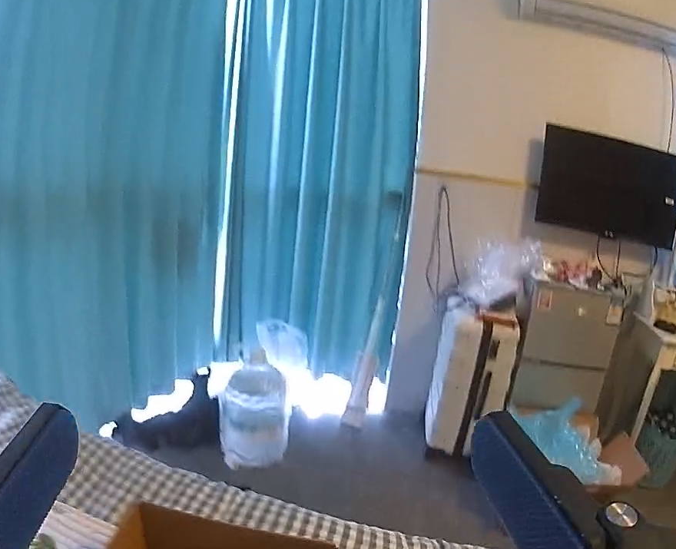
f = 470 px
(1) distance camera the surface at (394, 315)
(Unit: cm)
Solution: ~229 centimetres
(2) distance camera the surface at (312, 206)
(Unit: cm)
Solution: ~226 centimetres
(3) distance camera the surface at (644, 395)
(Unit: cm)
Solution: ~161 centimetres
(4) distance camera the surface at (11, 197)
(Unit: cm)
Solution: ~105 centimetres
